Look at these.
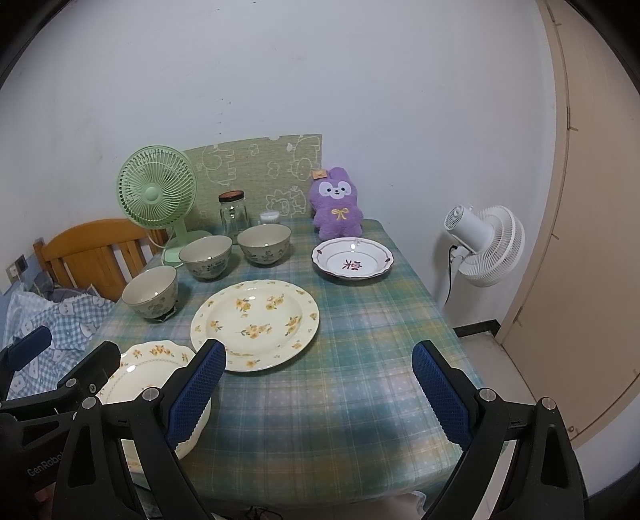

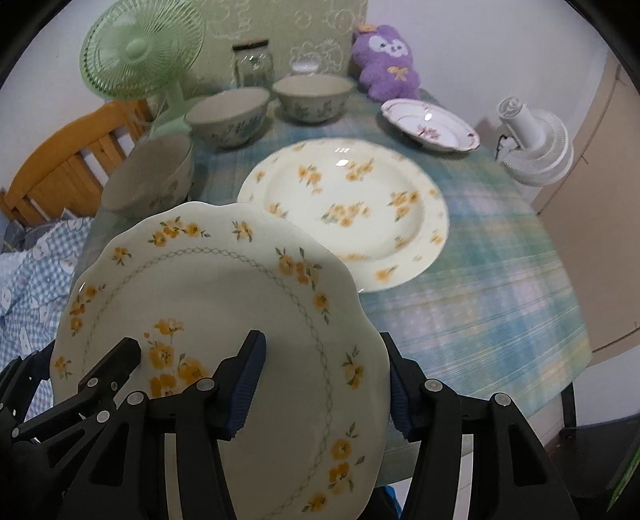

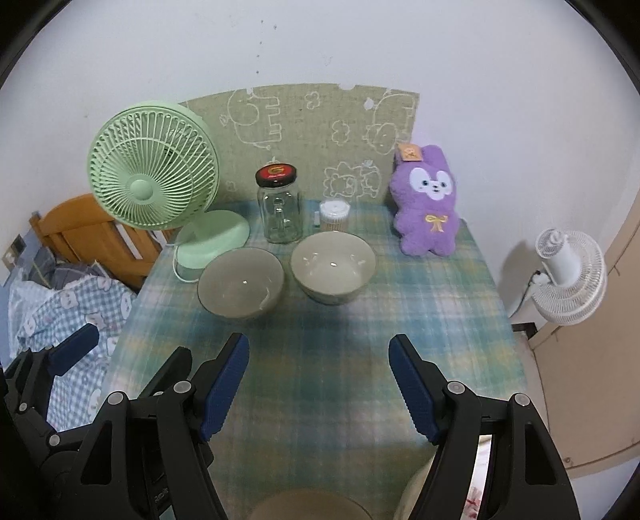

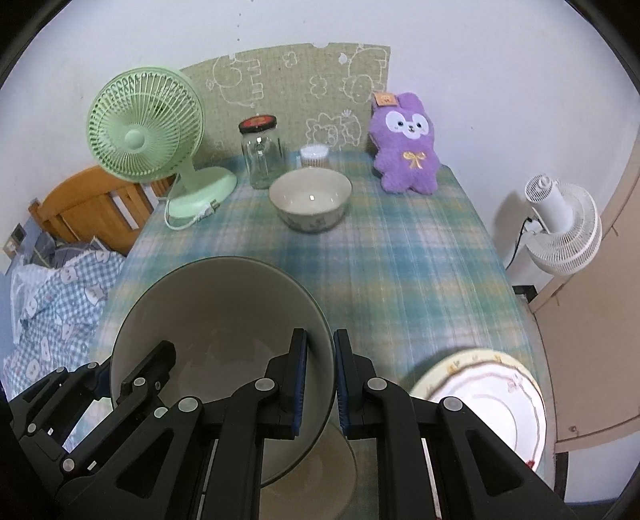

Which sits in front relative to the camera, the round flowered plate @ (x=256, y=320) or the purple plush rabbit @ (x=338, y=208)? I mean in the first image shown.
The round flowered plate

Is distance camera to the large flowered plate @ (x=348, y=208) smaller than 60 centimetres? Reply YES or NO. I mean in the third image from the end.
YES

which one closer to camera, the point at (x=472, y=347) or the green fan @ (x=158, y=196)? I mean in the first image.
The green fan @ (x=158, y=196)

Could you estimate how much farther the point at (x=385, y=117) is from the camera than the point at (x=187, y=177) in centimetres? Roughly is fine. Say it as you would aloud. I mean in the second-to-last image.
Twelve centimetres

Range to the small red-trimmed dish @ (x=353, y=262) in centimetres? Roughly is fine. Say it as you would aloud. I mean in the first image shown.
Fifty-five centimetres

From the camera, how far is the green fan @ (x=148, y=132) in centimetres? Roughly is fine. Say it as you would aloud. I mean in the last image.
Twenty-five centimetres

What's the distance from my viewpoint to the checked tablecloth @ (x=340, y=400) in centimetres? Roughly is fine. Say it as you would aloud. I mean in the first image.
Twenty-eight centimetres

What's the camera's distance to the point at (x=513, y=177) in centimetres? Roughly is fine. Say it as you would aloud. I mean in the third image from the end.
Fifty-four centimetres

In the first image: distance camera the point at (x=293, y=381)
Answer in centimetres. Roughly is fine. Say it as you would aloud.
Thirty-one centimetres

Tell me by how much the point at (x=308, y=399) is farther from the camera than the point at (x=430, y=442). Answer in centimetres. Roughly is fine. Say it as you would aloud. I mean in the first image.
Seven centimetres

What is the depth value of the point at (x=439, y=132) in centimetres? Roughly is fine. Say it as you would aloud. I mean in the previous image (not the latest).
Forty centimetres

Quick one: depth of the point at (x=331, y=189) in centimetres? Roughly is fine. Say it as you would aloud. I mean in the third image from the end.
Twenty-six centimetres

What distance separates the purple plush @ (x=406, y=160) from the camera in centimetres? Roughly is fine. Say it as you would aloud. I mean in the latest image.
Forty centimetres

